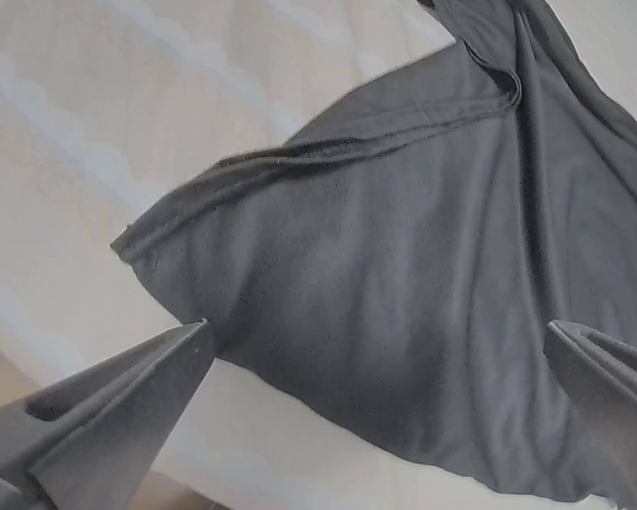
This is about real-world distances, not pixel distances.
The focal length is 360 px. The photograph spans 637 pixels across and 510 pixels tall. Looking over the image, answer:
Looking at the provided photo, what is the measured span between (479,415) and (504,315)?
0.180ft

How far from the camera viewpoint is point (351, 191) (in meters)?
0.176

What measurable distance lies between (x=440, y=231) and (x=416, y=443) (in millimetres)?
103

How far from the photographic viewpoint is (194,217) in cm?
14.9

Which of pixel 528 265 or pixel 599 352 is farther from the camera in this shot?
pixel 528 265

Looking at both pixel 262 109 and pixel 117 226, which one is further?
pixel 262 109

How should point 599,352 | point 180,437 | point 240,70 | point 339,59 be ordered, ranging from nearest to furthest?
1. point 599,352
2. point 180,437
3. point 240,70
4. point 339,59

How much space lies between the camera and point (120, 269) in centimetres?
14.4

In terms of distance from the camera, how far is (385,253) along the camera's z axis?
0.564 feet

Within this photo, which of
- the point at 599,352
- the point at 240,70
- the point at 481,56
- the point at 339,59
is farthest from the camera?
the point at 481,56

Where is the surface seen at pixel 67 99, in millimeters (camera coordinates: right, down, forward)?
(-123, -65, 146)

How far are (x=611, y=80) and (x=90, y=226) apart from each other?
53.8 cm

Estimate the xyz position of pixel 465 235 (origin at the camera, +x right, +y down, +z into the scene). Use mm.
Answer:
(80, -8, 188)

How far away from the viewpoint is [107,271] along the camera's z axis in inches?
5.62

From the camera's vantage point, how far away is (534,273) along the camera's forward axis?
19.9 centimetres

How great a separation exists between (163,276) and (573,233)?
0.253m

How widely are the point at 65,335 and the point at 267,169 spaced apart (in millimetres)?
111

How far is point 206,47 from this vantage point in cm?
17.1

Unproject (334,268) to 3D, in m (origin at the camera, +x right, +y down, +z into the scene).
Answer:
(0.007, 0.006, 0.163)

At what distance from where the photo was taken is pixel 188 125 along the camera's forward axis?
162 mm

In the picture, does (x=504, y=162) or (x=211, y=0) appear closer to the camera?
(x=211, y=0)

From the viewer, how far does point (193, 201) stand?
0.146m

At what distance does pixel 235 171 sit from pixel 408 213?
0.286 feet
